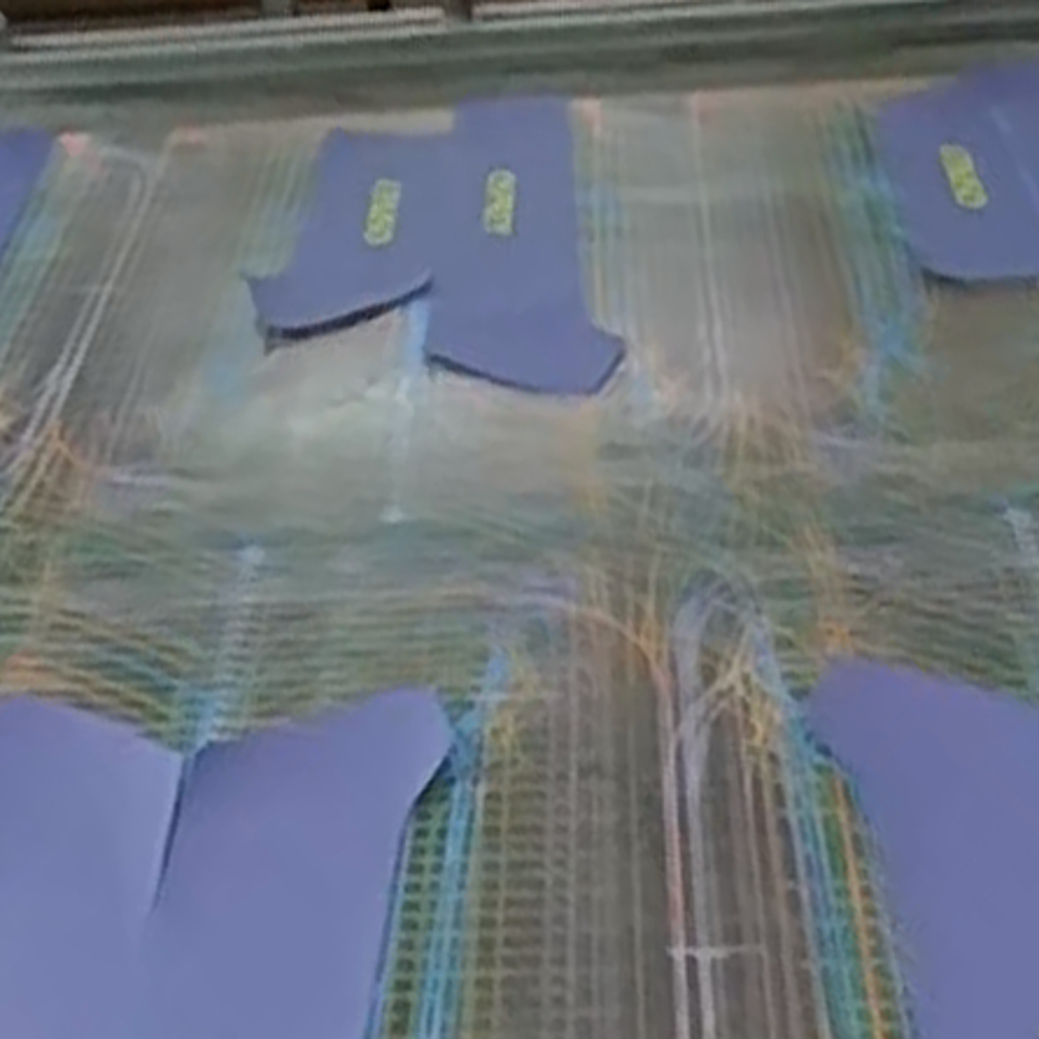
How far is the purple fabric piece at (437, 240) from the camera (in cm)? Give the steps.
Opposite edges: (249, 282), (583, 282)
Real span ≈ 20.8 cm
Span in the image = 583 - 249 = 334 px
Focal length ≈ 1770 px
Distance from the camera = focal length * real span / span in the image = 1770 * 20.8 / 334 = 110.2 cm
